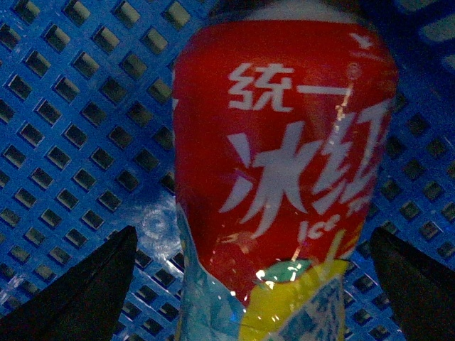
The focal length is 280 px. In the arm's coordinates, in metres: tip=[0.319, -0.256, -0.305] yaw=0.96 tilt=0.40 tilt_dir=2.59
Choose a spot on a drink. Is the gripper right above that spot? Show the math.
Drink: pixel (285, 141)
Going straight down, the gripper lands at: (249, 237)
Gap right in the picture ≈ 0.004 m
Gap up in the picture ≈ 0.034 m
Picture right, in the arm's axes = (cos(yaw), sin(yaw)) = (cos(0.96), sin(0.96)) = (0.574, 0.819)
Picture up, in the arm's axes = (-sin(yaw), cos(yaw)) = (-0.819, 0.574)
Move = gap right × picture right + gap up × picture up = 0.004 × (0.574, 0.819) + 0.034 × (-0.819, 0.574) = (-0.026, 0.023) m
Target = tip + move = (0.319, -0.256) + (-0.026, 0.023) = (0.293, -0.233) m
Distance to move = √((-0.026)² + 0.023²) = 0.035 m
Lined up (within 0.02 m)? 0.035 ≥ 0.02, so no
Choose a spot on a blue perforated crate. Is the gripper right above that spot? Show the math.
Blue perforated crate: pixel (72, 107)
Going straight down, the gripper lands at: (249, 237)
Gap right in the picture ≈ -0.074 m
Gap up in the picture ≈ 0.046 m
Picture right, in the arm's axes = (cos(yaw), sin(yaw)) = (cos(0.96), sin(0.96)) = (0.574, 0.819)
Picture up, in the arm's axes = (-sin(yaw), cos(yaw)) = (-0.819, 0.574)
Move = gap right × picture right + gap up × picture up = -0.074 × (0.574, 0.819) + 0.046 × (-0.819, 0.574) = (-0.080, -0.034) m
Target = tip + move = (0.319, -0.256) + (-0.080, -0.034) = (0.239, -0.290) m
Distance to move = √((-0.080)² + (-0.034)²) = 0.087 m
Lined up (within 0.02 m)? 0.087 ≥ 0.02, so no
